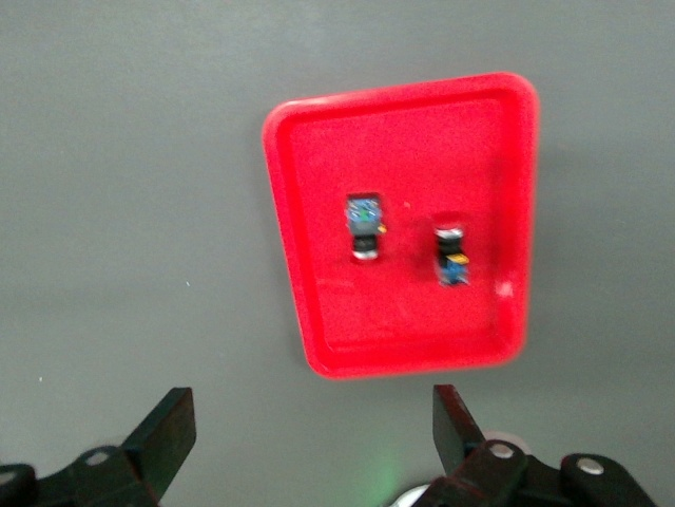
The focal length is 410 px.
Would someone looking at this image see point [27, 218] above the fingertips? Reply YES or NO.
YES
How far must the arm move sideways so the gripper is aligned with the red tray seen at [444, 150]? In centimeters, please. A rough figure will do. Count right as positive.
+12
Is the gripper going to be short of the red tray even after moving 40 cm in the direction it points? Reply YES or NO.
NO
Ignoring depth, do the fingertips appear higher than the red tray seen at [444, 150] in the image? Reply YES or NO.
NO
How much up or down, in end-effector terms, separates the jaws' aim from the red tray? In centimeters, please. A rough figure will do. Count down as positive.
-15
